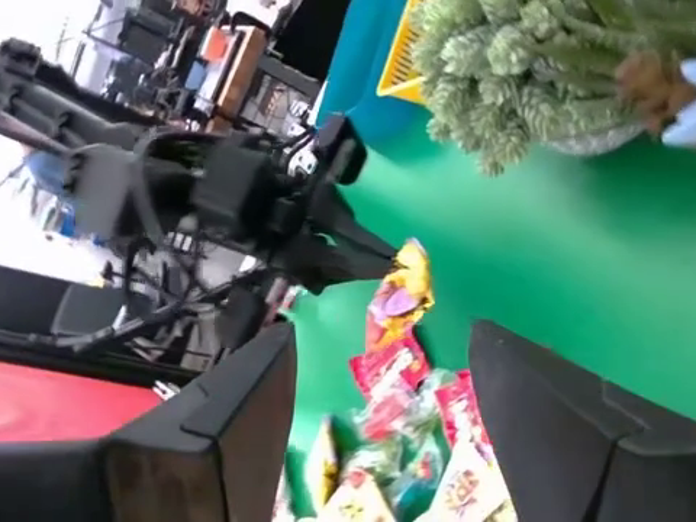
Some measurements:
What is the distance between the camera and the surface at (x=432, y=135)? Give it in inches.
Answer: 12.0 inches.
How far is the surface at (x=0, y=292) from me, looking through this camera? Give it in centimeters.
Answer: 264.3 centimeters.
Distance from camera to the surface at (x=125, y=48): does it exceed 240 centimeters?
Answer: Yes.
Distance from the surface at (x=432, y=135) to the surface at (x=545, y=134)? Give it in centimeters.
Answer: 8.1 centimeters.
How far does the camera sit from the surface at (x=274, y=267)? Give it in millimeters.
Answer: 330 millimeters.
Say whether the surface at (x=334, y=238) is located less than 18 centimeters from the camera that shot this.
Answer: No.
